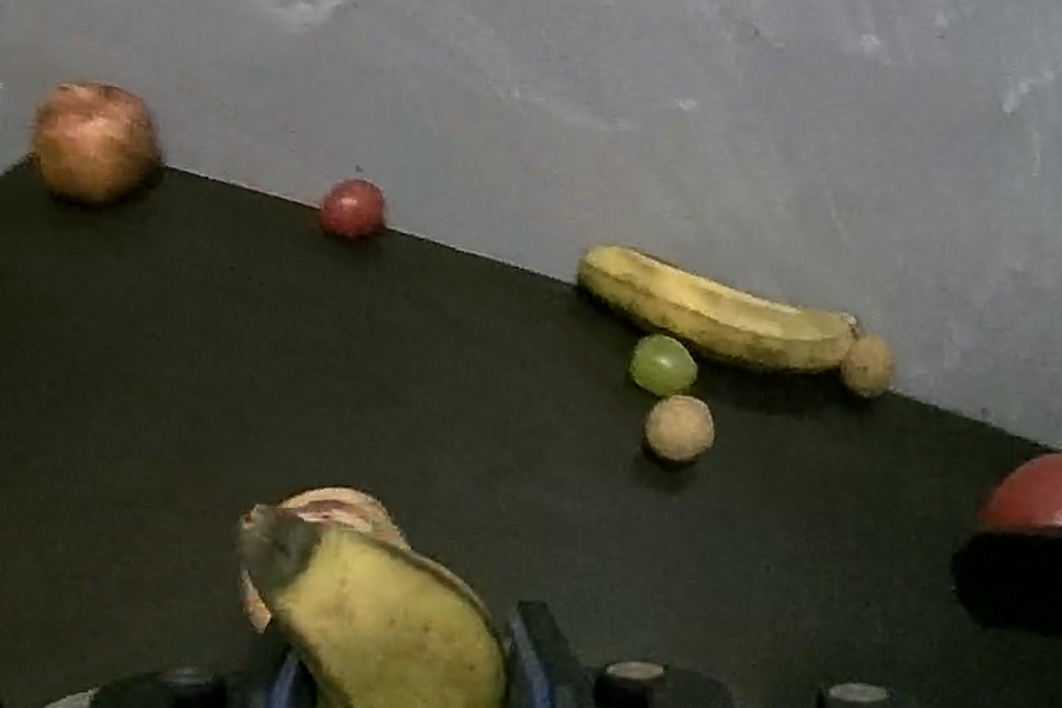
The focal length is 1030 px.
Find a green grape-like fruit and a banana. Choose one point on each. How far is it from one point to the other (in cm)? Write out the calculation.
Green grape-like fruit: at (662, 363), depth ~ 41.7 cm
Banana: at (731, 326), depth ~ 42.5 cm
Gap across the image ~ 3.7 cm
Depth gap = 42.5 - 41.7 = 0.8 cm
Distance = sqrt(gap across the image**2 + depth gap**2) = sqrt(3.7**2 + 0.8**2) = 3.8 cm
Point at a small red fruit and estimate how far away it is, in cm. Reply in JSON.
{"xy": [1061, 487], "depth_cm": 15.7}
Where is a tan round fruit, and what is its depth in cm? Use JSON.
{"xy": [677, 431], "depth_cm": 38.3}
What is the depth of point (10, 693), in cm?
29.4
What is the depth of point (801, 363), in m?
0.423
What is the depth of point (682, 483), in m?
0.391
